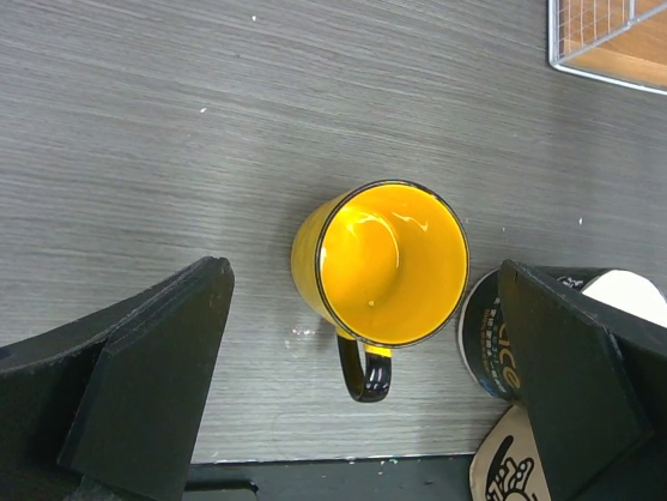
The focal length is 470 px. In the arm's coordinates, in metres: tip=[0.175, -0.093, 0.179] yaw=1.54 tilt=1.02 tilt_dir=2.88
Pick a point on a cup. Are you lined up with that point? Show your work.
Cup: pixel (380, 255)
Spot straight below the gripper: (273, 268)
Gap right in the picture ≈ 0.072 m
Gap up in the picture ≈ 0.008 m
Picture right, in the arm's axes = (cos(yaw), sin(yaw)) = (cos(1.54), sin(1.54)) = (0.031, 1.000)
Picture up, in the arm's axes = (-sin(yaw), cos(yaw)) = (-1.000, 0.031)
Move = gap right × picture right + gap up × picture up = 0.072 × (0.031, 1.000) + 0.008 × (-1.000, 0.031) = (-0.006, 0.072) m
New position = tip + move = (0.175, -0.093) + (-0.006, 0.072) = (0.169, -0.021) m
Length of the move = √((-0.006)² + 0.072²) = 0.072 m
Lined up (within 0.02 m)? 0.072 ≥ 0.02, so no
